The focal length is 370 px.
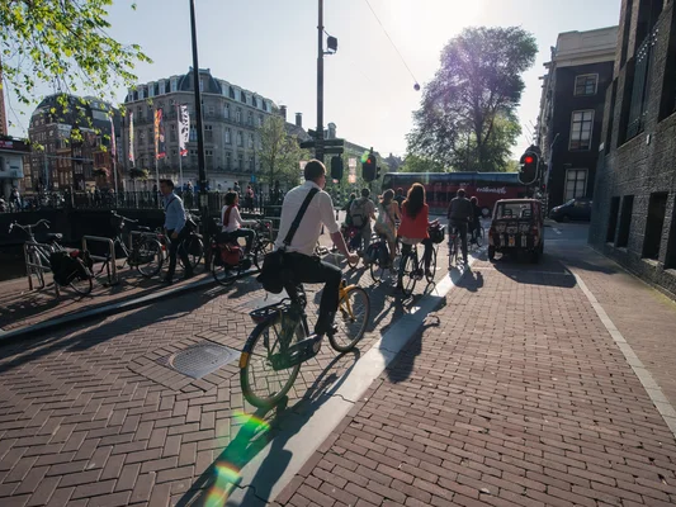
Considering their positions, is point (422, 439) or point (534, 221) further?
point (534, 221)

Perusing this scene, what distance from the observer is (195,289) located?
277 inches

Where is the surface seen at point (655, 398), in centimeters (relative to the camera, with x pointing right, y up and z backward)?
(278, -128, -339)

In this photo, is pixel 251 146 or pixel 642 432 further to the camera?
pixel 251 146

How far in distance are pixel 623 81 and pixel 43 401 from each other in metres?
15.1

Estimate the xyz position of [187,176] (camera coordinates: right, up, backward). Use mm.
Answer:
(-22785, 11558, -55441)

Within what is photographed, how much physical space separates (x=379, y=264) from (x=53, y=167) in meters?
86.0

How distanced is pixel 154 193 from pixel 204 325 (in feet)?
59.7

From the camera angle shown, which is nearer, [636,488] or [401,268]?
[636,488]

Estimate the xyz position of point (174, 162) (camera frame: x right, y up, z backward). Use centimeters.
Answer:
(-2449, 1354, -5491)

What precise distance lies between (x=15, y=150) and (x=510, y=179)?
43.9 meters

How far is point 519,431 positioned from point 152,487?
259 centimetres

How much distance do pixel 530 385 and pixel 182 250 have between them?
6.48 meters

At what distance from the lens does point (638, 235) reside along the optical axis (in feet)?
28.6

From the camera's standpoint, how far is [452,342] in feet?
15.3

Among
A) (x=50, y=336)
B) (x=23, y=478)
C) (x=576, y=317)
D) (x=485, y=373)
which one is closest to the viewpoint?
(x=23, y=478)

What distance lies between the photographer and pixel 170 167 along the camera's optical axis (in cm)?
5464

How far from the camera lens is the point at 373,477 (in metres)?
2.38

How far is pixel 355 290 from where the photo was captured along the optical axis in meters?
4.47

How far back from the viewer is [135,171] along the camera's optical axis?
13.0 metres

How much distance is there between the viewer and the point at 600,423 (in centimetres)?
301

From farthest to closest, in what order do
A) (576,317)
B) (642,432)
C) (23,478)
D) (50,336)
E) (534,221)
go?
(534,221)
(576,317)
(50,336)
(642,432)
(23,478)

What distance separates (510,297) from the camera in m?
6.94
